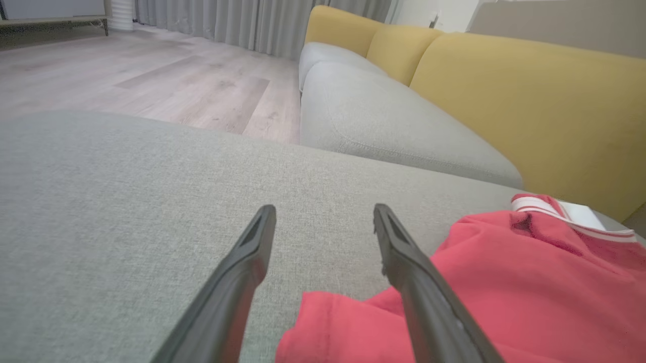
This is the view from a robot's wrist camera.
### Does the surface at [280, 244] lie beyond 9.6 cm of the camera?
Yes.

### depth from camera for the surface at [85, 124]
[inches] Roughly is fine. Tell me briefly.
From the viewpoint of this photo, the surface at [85, 124] is 11 in away.

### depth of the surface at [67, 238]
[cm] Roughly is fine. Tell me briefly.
The distance from the camera to the surface at [67, 238] is 15 cm.

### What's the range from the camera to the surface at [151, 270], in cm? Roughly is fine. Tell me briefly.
The surface at [151, 270] appears at a camera distance of 14 cm.

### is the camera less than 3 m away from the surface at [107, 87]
Yes.

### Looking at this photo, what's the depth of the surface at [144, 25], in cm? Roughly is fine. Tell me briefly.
From the viewpoint of this photo, the surface at [144, 25] is 282 cm away.

